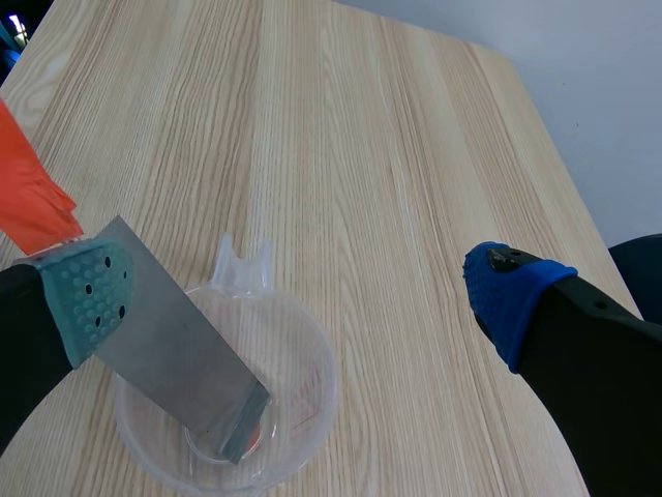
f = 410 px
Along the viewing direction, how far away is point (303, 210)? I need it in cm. The depth is 35 centimeters.
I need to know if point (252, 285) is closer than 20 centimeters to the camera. no
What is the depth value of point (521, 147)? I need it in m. Depth: 0.51 meters.
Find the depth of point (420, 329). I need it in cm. That's 32 centimeters.
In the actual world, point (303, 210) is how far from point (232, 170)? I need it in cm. Around 7 centimeters.
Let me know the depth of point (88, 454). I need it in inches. About 8 inches.
